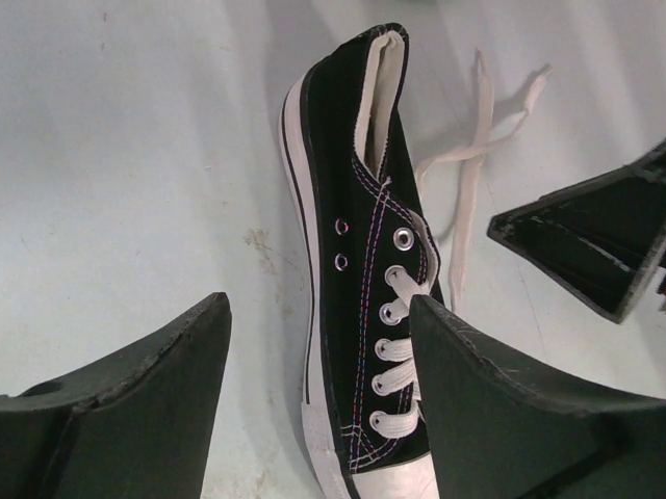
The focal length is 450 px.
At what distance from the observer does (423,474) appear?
0.208 meters

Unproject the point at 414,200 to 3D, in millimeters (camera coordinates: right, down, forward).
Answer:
(40, -24, 221)

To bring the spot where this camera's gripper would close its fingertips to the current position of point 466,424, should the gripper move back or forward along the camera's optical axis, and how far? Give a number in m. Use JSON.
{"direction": "back", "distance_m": 0.058}

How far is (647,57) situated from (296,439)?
46.8 centimetres

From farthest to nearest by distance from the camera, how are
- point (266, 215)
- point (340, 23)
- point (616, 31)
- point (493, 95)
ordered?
point (616, 31) > point (493, 95) > point (340, 23) > point (266, 215)

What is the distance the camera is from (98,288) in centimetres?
19.2

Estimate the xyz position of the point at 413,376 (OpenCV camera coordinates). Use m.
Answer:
(0.036, 0.056, 0.199)

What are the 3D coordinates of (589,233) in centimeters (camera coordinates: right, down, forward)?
(11.4, -0.7, 20.1)

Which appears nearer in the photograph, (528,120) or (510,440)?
(510,440)

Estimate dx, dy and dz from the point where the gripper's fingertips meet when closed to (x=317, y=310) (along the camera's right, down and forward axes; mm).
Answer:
(-2, 12, 73)

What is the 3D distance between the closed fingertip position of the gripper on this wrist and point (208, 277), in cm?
8.5

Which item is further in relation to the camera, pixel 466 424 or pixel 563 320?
pixel 563 320

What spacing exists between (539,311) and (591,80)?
209 mm

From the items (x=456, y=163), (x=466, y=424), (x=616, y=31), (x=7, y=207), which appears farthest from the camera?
(x=616, y=31)

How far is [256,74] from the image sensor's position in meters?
0.238

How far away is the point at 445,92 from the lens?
0.301 meters

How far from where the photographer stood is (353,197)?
202 mm

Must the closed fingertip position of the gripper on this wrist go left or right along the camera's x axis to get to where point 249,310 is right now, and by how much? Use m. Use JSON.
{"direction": "left", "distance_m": 0.036}

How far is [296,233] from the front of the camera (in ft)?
0.784

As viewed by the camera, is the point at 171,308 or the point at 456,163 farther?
the point at 456,163

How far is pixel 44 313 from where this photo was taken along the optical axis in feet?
0.594

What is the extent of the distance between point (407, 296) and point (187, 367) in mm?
111

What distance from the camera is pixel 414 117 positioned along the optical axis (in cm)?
28.6

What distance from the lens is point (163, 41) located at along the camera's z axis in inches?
8.52

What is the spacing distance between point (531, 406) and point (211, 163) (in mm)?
192

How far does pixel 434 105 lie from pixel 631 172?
0.463 feet

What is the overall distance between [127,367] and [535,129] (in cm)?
33.9
